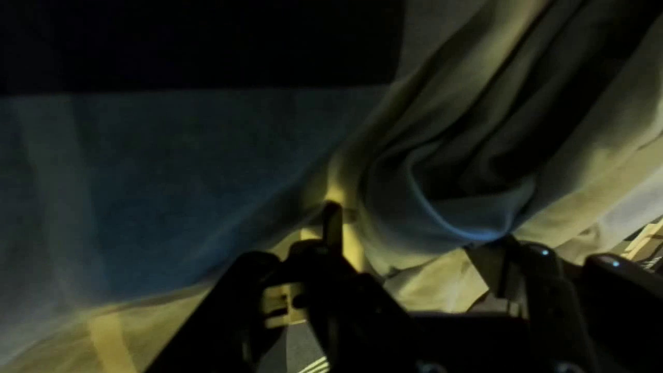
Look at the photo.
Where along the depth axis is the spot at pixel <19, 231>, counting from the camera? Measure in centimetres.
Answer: 7.8
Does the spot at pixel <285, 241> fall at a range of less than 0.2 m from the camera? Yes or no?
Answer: yes
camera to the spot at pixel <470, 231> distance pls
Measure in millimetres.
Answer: 127
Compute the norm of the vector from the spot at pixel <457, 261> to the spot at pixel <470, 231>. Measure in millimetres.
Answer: 61
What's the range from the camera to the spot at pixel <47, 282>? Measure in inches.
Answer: 3.5
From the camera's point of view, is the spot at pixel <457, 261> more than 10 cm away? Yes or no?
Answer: yes
